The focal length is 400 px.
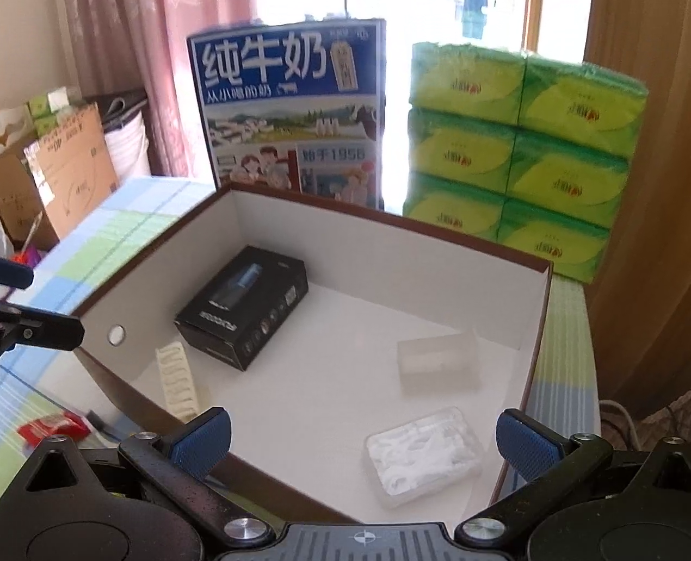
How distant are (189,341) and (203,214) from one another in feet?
0.43

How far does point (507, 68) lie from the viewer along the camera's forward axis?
0.36 meters

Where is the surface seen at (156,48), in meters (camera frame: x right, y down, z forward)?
(-0.735, -0.913, 1.266)

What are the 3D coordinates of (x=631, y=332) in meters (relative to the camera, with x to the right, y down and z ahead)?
(0.529, 0.086, 0.613)

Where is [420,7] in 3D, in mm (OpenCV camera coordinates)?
(303, -1187, 1449)

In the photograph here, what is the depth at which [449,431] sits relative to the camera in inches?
11.54

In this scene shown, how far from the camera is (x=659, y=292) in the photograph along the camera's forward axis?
543mm

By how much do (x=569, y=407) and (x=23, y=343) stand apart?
1.364ft

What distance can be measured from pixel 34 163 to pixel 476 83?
1182 mm

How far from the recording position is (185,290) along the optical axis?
408 millimetres

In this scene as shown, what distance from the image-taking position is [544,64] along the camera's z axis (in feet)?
1.11

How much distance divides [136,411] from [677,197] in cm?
70.3

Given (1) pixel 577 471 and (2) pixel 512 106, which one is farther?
(2) pixel 512 106

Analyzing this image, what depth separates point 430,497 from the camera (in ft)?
0.90

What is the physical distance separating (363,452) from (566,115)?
1.249ft

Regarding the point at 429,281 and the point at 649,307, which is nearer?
the point at 429,281

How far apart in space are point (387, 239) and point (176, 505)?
1.077 feet

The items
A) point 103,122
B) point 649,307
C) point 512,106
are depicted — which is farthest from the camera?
point 103,122

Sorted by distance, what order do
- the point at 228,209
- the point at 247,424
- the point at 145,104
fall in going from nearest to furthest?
the point at 247,424
the point at 228,209
the point at 145,104

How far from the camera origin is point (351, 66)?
0.40m

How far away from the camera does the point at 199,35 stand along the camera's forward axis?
37.9cm

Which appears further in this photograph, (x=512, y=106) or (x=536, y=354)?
(x=512, y=106)

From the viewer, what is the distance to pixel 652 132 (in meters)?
0.40
